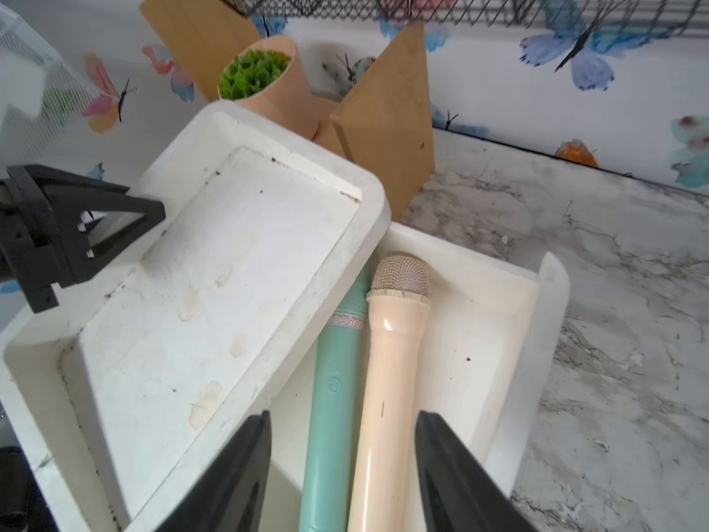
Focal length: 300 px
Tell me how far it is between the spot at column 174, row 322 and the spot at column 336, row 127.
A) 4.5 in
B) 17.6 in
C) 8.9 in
C) 8.9 in
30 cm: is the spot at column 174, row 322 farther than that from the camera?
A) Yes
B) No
B) No
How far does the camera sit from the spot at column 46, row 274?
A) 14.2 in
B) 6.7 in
B) 6.7 in
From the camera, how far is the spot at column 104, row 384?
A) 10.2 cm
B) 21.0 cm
B) 21.0 cm
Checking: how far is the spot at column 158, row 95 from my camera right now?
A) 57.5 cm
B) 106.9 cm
A) 57.5 cm
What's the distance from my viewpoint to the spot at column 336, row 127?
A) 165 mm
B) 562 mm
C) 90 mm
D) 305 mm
D) 305 mm
